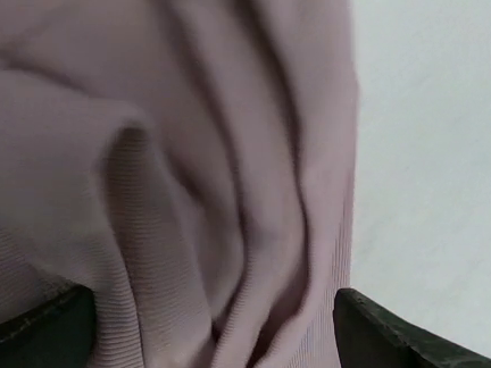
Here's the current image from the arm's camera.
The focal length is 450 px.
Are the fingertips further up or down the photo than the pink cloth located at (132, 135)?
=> down
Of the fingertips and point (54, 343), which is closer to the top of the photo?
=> the fingertips
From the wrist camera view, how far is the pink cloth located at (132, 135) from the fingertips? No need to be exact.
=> 2 inches
